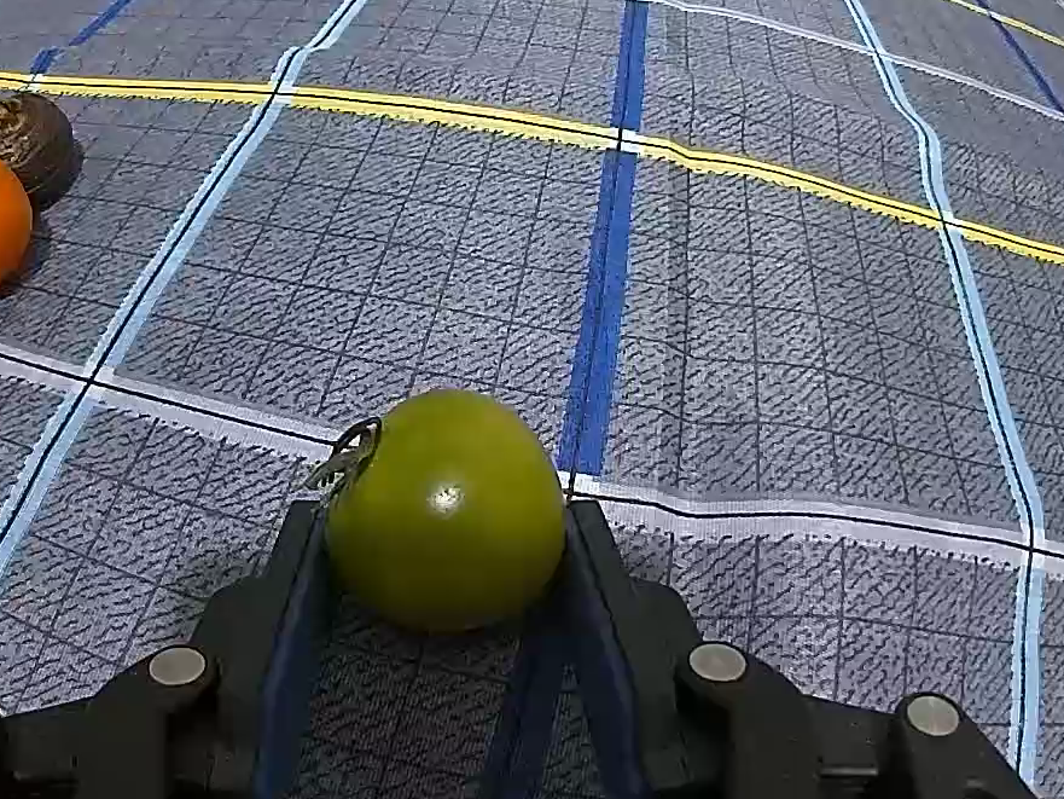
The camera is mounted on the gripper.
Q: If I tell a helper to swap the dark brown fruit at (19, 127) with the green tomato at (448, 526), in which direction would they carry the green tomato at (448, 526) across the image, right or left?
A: left
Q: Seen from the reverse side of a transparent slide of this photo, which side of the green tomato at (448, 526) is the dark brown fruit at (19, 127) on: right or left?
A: right
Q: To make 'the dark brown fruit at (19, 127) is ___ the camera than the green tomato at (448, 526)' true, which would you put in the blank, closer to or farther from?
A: farther from
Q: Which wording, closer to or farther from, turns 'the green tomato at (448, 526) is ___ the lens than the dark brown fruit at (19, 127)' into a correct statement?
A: closer to
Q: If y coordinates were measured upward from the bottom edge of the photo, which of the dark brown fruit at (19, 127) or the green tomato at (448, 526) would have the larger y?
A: the dark brown fruit
